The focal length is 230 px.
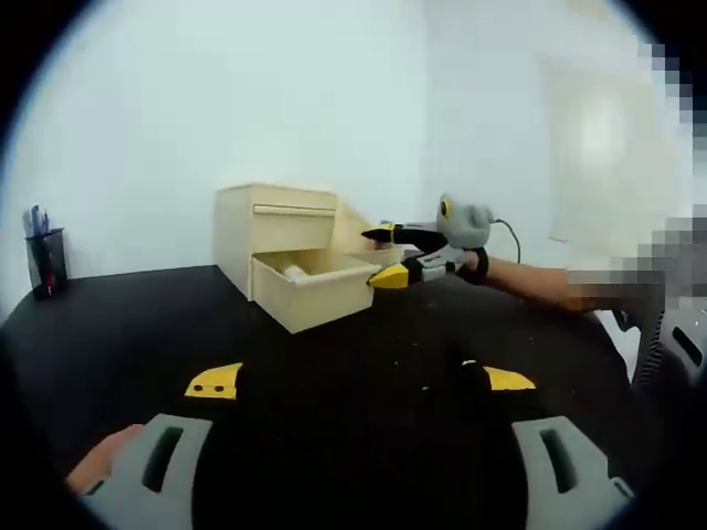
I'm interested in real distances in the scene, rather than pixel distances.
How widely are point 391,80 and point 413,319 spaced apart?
2.573 feet

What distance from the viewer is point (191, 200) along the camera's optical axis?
1.128ft

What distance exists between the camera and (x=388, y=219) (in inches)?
30.74

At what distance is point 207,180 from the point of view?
0.35 m

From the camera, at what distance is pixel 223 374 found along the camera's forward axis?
9.1 cm

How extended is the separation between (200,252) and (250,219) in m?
0.23

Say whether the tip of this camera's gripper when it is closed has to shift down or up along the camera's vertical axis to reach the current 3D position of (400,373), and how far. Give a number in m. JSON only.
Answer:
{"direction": "down", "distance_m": 0.038}

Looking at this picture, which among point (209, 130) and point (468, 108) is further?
point (468, 108)

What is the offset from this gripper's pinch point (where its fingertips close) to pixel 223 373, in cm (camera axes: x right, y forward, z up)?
(-6.3, -3.3, -0.3)

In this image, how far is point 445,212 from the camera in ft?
0.98

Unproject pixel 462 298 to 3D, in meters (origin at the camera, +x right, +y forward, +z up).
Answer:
(0.183, 0.380, -0.059)

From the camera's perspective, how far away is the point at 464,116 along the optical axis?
693 mm

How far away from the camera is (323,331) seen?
0.759 ft

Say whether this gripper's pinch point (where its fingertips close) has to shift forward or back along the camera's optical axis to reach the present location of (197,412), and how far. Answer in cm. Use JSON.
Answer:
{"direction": "back", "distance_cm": 6.3}

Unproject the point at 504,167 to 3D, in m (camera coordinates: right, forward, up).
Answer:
(0.507, 0.644, 0.340)

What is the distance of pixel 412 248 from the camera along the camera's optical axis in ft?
3.03

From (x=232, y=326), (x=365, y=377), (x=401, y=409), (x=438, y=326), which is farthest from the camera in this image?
(x=438, y=326)

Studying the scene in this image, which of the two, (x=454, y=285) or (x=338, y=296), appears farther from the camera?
(x=454, y=285)

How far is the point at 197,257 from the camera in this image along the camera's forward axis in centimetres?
38.1

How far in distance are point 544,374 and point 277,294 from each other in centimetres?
28.7

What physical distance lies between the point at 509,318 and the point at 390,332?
20.9cm

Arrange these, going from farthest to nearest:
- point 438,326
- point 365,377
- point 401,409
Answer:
point 438,326, point 365,377, point 401,409

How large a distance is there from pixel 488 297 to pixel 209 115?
2.124 ft

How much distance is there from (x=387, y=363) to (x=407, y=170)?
754 mm

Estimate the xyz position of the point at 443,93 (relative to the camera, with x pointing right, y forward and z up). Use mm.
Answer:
(349, 719, 703)

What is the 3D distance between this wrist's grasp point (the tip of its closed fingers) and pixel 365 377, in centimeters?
5.7

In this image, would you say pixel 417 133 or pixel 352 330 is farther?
pixel 417 133
